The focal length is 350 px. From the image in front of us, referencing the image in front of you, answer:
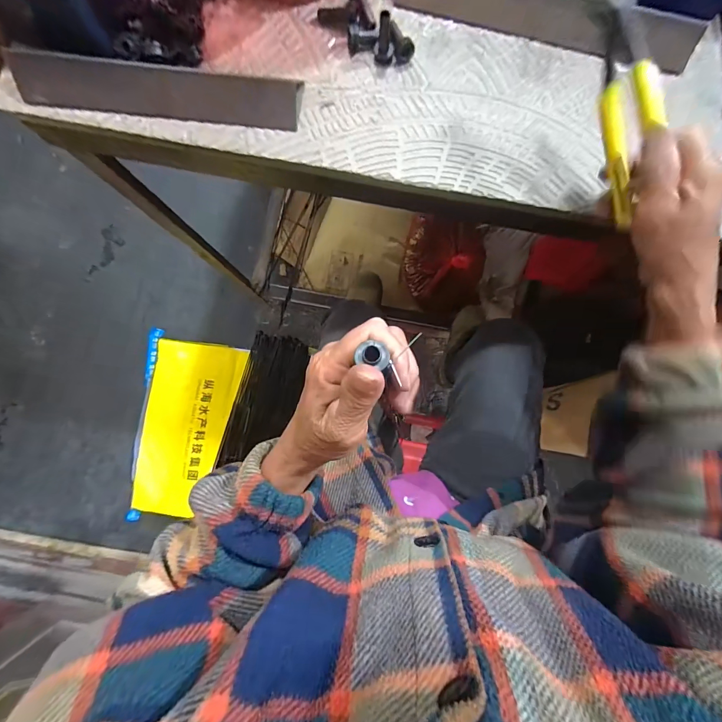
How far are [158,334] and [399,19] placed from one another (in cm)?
102.7

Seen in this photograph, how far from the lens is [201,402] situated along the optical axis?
108.9 centimetres

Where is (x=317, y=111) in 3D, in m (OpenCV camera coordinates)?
(-0.038, -0.230, 0.319)

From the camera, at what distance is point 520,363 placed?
459 millimetres

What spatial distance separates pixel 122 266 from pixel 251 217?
18.07 inches

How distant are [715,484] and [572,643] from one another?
0.517ft

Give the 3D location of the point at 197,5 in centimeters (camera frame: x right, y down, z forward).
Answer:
(-15.0, -33.1, 32.6)

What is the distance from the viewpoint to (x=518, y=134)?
0.31 m

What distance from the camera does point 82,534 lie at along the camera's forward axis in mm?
1073

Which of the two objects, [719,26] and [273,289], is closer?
[719,26]

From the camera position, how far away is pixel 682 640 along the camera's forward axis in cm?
20.0

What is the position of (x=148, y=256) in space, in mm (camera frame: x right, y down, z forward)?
(-668, -334, 1136)

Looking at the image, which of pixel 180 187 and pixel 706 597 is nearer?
pixel 706 597

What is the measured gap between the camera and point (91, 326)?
1.19 metres

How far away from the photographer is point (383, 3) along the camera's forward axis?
1.090ft

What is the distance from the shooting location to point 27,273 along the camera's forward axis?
1195 millimetres

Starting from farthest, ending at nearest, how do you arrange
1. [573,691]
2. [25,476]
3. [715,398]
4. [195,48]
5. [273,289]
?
[25,476]
[273,289]
[195,48]
[715,398]
[573,691]

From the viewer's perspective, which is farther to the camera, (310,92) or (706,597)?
(310,92)

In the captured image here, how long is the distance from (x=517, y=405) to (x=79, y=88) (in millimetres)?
568

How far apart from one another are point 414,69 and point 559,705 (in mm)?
465

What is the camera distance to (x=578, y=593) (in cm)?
23.3

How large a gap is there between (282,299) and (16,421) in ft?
3.18

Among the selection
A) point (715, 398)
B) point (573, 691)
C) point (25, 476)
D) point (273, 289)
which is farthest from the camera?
point (25, 476)
